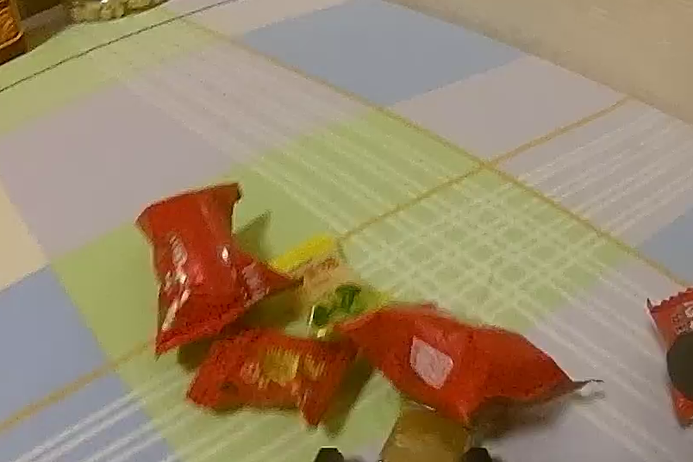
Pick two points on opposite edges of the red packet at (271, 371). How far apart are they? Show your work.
Real span ≈ 2.2 cm
Edges: (266, 406), (278, 332)
Span in pixels = √((278 − 266)² + (406 − 332)²) = 75 px
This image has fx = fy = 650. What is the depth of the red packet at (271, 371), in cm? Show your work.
Depth = focal length × real span ÷ span in pixels = 650 × 2.2 ÷ 75 = 19.1 cm
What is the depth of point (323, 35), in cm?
38.0
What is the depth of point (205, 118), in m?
0.311
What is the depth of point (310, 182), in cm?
26.9
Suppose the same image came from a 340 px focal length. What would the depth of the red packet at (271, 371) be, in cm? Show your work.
Depth = focal length × real span ÷ span in pixels = 340 × 2.2 ÷ 75 = 10.0 cm
